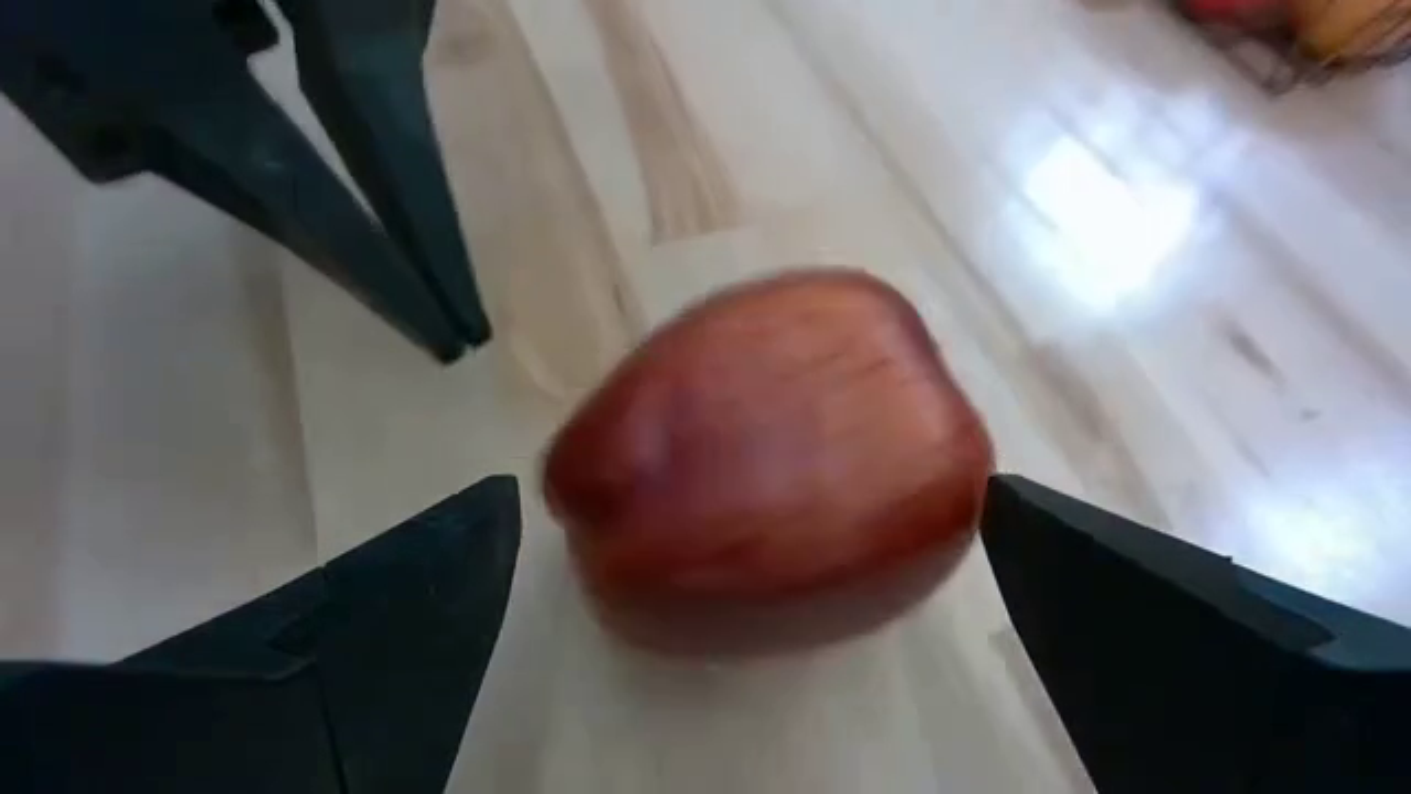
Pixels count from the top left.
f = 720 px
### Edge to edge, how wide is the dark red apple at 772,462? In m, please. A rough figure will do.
0.07 m wide.

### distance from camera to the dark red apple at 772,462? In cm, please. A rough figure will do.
Close to 10 cm.

